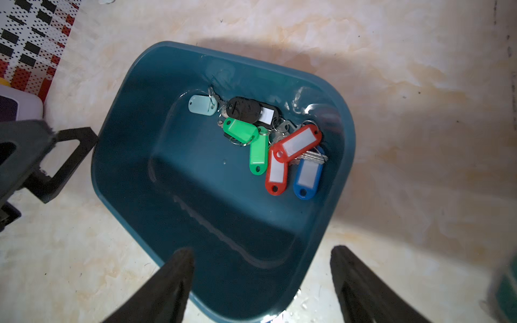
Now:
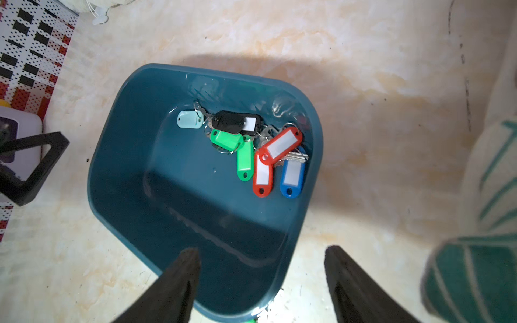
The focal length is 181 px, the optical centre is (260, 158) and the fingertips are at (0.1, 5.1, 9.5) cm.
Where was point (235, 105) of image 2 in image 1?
[252, 94]
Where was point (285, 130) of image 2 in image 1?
[304, 127]
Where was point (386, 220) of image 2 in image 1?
[416, 220]
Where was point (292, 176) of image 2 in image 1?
[307, 177]
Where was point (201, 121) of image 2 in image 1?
[214, 108]
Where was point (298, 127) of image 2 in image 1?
[318, 125]
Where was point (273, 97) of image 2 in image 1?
[295, 90]
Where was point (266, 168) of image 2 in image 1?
[281, 165]
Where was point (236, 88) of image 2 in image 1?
[254, 77]
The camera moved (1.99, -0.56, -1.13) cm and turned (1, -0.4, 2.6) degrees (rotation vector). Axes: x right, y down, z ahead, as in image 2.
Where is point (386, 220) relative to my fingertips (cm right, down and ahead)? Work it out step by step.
In image 1: (416, 220)
Lens distortion: small
Without the rotation = (416, 220) rotated by (-1, 0.4, -2.6) degrees = (422, 217)
Disparity in x = 422 - 386 = 36 px
Pixels from centre = 422 - 260 = 162 px
Depth = (focal length * move right - pixels from centre * move ahead) / disparity = (181 * 1.99 - 162 * (-1.13)) / 36 = (360.19 - (-183.06)) / 36 = 543.25 / 36 = 15.1 cm
Right of the camera ~ 10.5 cm
Down from the camera ~ 4.8 cm
From the fingertips = (right, down, depth) - fingertips = (10.5, 4.8, 15.1) - (0.1, 5.1, 9.5) = (10.4, -0.3, 5.6) cm
Would the fingertips close on that exact spot? no
